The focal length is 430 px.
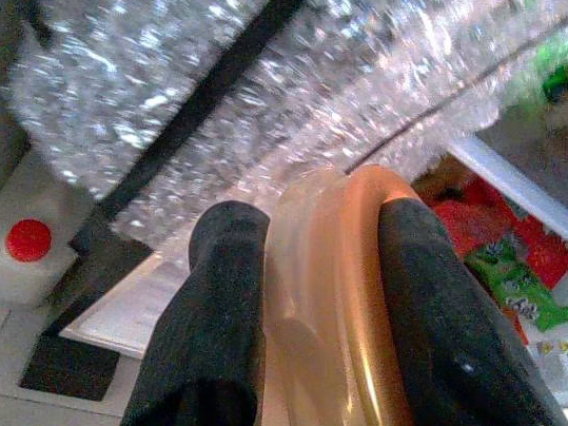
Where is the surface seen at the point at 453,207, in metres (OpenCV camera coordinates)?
(0.212, -0.007, 0.532)

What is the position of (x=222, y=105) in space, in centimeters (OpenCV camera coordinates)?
(-2.4, -4.3, 17.0)

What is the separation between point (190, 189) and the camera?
199 millimetres

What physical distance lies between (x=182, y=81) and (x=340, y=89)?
0.07m

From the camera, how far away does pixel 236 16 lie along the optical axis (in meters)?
0.15

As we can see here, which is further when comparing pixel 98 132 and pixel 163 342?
pixel 98 132

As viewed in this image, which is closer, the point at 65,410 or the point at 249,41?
the point at 249,41

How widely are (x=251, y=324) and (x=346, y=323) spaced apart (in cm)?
1.4

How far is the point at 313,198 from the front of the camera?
9.3cm

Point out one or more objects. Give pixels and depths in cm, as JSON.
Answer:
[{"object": "orange lid", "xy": [331, 322], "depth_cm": 6.8}]

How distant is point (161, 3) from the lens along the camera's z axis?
169 mm

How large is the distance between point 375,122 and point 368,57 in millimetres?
30

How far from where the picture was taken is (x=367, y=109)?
0.16 m

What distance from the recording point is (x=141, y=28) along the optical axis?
0.582 feet

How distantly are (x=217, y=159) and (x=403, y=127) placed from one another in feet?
0.26

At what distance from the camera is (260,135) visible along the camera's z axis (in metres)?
0.17

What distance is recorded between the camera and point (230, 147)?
0.592 ft
